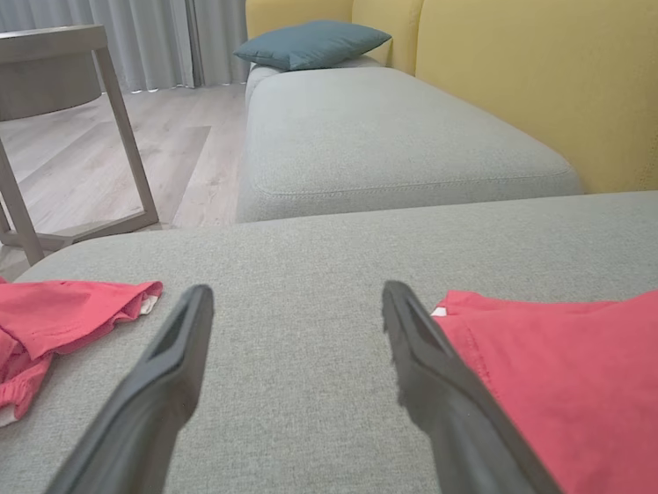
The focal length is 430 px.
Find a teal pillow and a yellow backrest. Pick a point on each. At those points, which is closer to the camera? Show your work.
Teal pillow: at (313, 45), depth ~ 164.2 cm
Yellow backrest: at (653, 43), depth ~ 58.5 cm
Depths: 58.5 < 164.2
Answer: yellow backrest
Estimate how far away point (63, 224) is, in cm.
140.7
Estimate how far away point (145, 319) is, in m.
0.344
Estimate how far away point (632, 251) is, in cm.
37.1
